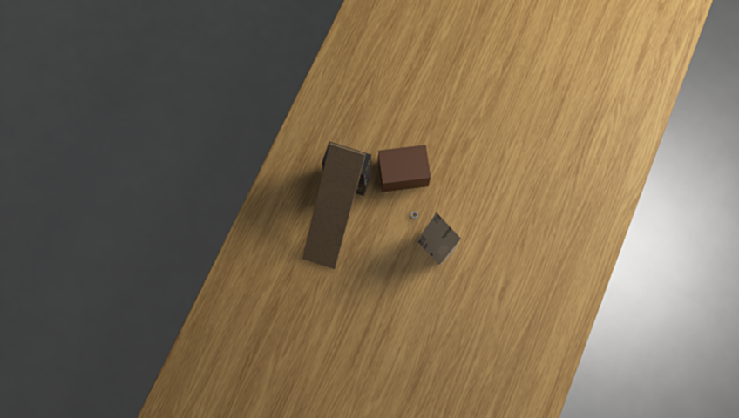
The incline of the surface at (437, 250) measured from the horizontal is 75°.
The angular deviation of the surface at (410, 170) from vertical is 90°.
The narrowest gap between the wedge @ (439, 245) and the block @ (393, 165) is 6.4 centimetres.
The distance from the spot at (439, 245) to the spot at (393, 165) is 13.0 centimetres.
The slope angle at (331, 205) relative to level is 43°.
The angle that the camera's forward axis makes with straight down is 15°.
